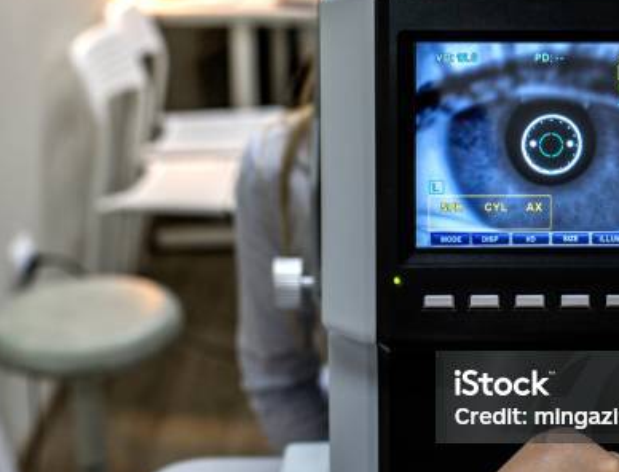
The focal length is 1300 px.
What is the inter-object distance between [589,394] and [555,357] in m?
0.03

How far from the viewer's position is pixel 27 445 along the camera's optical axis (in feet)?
8.82

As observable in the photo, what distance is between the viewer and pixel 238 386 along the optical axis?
2.96 m

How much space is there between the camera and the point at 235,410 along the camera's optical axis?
9.34ft

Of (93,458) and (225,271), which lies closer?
(93,458)

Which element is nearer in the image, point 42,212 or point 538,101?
point 538,101

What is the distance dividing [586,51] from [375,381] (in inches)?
8.4

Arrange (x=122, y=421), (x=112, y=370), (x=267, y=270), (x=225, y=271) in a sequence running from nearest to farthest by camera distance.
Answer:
(x=267, y=270), (x=112, y=370), (x=122, y=421), (x=225, y=271)

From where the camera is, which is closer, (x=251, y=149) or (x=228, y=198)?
(x=251, y=149)

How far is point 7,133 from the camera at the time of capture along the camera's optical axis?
8.55 ft

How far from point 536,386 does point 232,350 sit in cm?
246

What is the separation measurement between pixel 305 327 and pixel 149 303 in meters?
0.89

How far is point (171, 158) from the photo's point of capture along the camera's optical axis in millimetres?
3182

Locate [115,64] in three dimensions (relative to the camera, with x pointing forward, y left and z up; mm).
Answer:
(3037, 450, 398)

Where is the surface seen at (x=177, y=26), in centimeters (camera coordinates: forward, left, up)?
(400, 40, 64)

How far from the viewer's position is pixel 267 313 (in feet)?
4.38

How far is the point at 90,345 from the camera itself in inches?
80.9

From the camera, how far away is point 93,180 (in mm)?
3031

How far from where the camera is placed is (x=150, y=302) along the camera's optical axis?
86.5 inches

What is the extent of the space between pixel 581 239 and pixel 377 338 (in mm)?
118

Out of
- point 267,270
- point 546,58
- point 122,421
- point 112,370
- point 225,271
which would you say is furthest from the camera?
point 225,271

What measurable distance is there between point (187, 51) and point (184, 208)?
4.86 feet

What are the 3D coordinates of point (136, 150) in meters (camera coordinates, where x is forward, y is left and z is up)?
(3.07, 0.41, 0.20)
